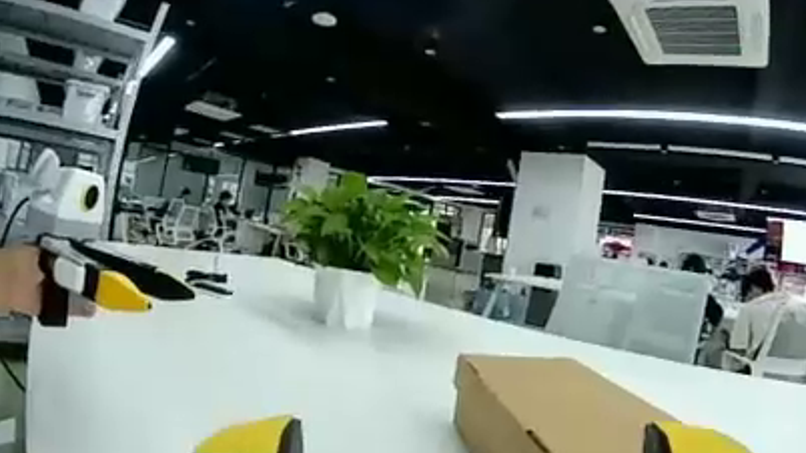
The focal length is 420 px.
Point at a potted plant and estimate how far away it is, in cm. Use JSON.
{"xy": [365, 237], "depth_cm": 83.3}
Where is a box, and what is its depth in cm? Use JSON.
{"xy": [552, 433], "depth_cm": 27.8}
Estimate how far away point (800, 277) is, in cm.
252.8
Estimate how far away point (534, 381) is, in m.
0.410
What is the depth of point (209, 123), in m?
4.901
